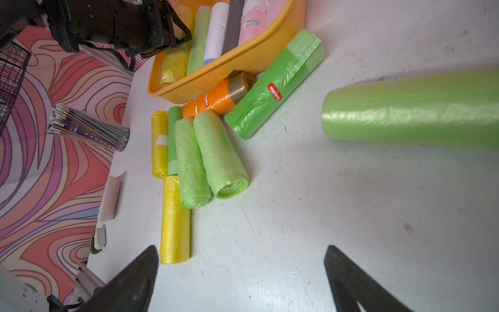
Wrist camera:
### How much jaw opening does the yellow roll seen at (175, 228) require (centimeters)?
4.5 cm.

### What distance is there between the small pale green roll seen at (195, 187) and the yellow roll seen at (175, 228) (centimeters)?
7.5 cm.

